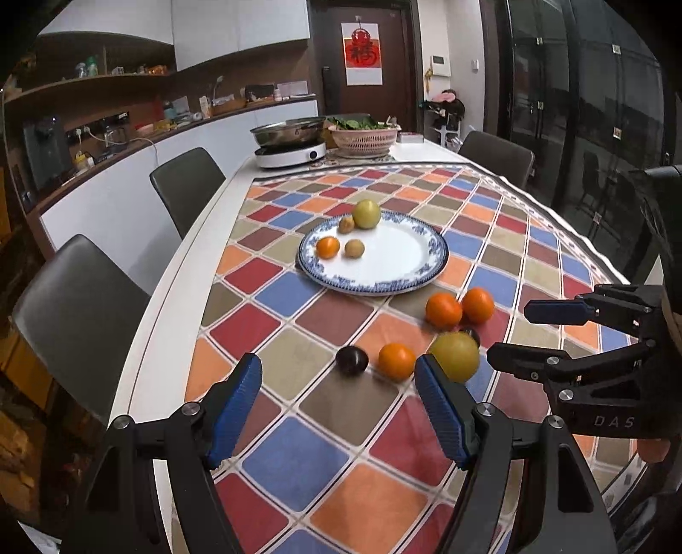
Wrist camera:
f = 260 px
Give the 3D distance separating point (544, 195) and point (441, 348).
1780 millimetres.

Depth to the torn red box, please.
No torn red box in this image.

